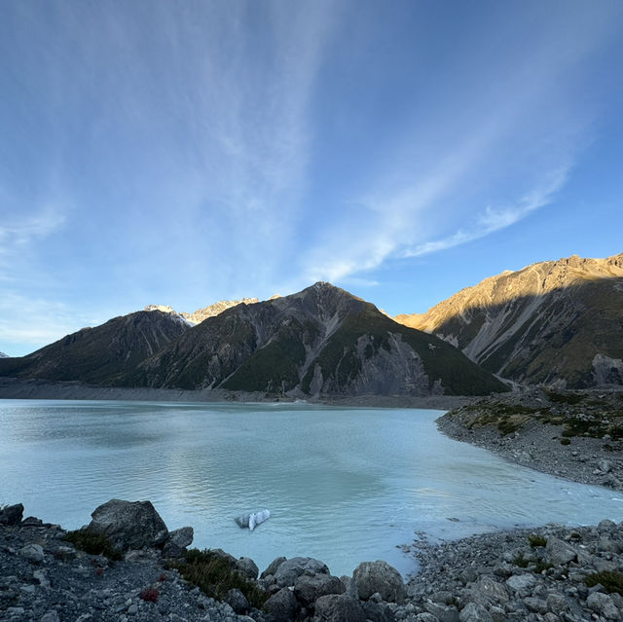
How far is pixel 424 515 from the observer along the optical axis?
26.4 m

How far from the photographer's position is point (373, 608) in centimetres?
1176

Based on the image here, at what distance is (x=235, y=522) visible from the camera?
25.0 meters

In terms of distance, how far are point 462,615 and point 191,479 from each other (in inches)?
1228

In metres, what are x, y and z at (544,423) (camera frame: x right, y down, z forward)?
(37.11, 17.98, 57.81)

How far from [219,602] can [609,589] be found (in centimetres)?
1319

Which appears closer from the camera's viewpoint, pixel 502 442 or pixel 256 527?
pixel 256 527

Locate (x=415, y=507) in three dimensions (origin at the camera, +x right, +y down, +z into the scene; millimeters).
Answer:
(8060, 15287, 28234)

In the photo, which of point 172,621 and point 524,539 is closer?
point 172,621

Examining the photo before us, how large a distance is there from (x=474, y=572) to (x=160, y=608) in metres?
13.0

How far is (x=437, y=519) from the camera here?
25609 millimetres

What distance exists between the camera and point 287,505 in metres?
28.8

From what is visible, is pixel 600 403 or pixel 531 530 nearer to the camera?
pixel 531 530

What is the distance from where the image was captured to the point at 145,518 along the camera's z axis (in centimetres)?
1609

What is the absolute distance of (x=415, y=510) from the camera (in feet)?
90.4

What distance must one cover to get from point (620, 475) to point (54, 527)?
46.6 m

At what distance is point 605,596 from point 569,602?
3.56 feet

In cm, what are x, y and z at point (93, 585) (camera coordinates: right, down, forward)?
(-668, 843, 1116)

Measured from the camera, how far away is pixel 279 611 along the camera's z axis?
11.5 m

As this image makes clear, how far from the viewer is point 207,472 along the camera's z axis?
4000cm

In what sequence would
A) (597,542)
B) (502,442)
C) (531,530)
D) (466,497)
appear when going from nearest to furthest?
1. (597,542)
2. (531,530)
3. (466,497)
4. (502,442)

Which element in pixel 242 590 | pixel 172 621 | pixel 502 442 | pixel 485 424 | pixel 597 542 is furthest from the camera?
pixel 485 424

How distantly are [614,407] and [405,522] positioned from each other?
210 ft
